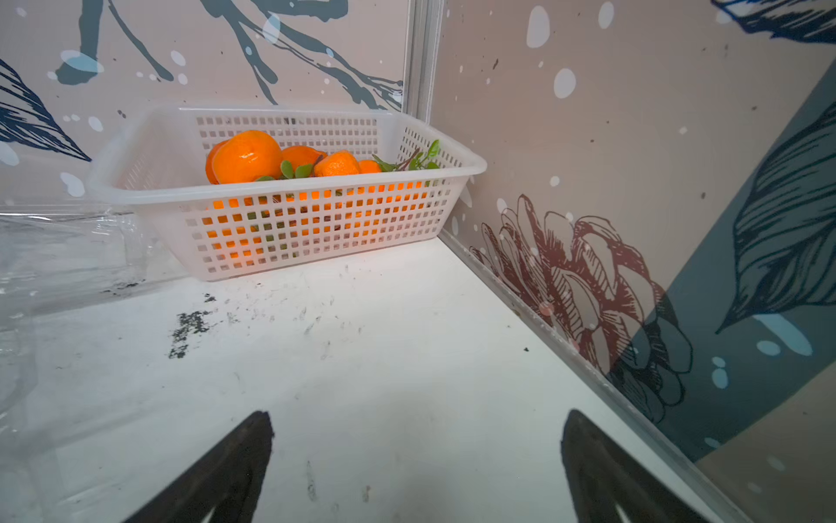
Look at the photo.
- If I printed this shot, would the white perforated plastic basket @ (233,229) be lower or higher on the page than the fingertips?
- higher
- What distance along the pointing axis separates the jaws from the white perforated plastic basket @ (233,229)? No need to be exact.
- 169 mm
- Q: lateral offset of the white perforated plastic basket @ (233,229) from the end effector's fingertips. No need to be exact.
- 157 mm to the left
